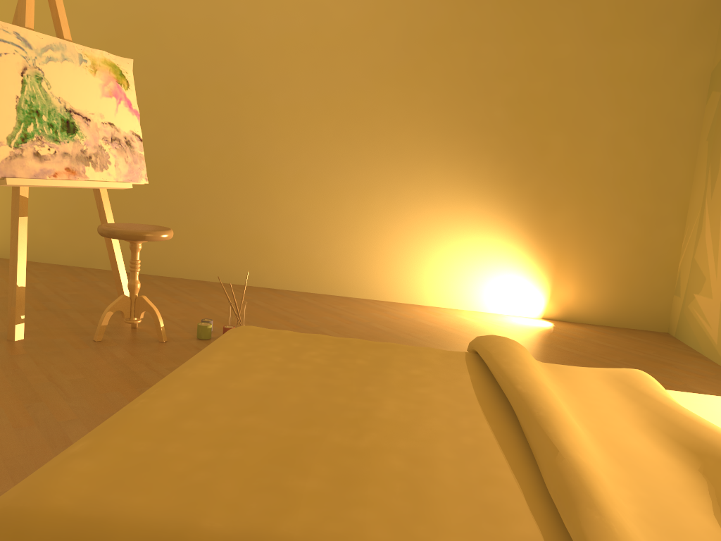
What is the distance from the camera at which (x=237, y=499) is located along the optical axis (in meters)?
0.88

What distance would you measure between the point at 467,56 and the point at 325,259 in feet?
5.79

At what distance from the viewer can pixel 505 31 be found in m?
4.30

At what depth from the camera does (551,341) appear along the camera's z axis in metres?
3.85

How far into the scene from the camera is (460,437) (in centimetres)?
117

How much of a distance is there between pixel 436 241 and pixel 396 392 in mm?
3245

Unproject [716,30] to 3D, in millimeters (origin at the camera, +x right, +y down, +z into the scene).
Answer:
(2371, -1597, 4159)

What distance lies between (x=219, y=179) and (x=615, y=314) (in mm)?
3058

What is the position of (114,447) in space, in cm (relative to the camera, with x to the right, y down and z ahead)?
(-39, 28, 99)

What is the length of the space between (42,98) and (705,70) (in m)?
4.06

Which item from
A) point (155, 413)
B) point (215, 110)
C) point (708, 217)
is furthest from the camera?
point (215, 110)

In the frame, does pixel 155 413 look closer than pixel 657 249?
Yes

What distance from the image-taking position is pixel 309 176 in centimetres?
459

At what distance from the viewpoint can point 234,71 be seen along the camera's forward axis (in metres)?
4.55

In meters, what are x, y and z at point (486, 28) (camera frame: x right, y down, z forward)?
(0.87, -1.67, 4.32)

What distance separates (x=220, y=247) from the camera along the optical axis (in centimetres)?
473

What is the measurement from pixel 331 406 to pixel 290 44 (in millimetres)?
3758

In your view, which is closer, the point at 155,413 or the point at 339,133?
the point at 155,413

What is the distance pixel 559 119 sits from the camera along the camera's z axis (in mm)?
4345

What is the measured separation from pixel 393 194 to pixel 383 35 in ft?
3.66

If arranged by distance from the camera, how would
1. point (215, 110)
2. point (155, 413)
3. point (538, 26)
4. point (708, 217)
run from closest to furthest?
point (155, 413), point (708, 217), point (538, 26), point (215, 110)

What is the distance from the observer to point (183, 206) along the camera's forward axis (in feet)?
15.5

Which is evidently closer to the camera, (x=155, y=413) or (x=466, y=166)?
(x=155, y=413)
